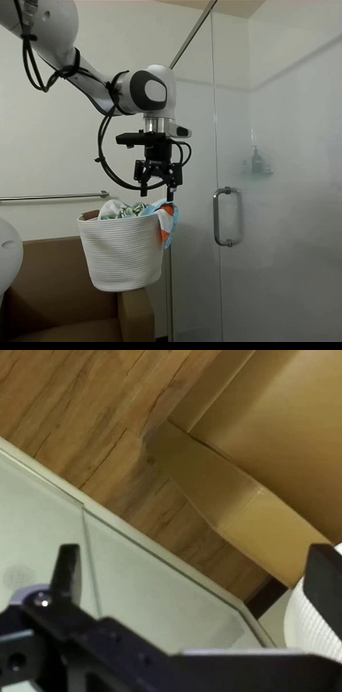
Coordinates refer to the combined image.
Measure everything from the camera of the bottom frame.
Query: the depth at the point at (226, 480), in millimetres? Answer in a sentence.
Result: The camera sees the point at (226, 480) at a depth of 759 mm.
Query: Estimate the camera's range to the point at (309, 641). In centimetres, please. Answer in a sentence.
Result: Relative to the camera, the point at (309, 641) sits at a depth of 69.5 cm.
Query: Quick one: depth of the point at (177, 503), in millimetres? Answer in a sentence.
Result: The distance from the camera to the point at (177, 503) is 1478 mm.
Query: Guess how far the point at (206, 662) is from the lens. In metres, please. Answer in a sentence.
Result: Seen from the camera, the point at (206, 662) lies at a depth of 0.096 m.
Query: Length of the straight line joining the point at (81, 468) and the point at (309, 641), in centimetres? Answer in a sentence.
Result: The real-world distance between the point at (81, 468) and the point at (309, 641) is approximately 90.0 cm.
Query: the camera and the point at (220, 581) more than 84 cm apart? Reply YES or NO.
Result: YES.
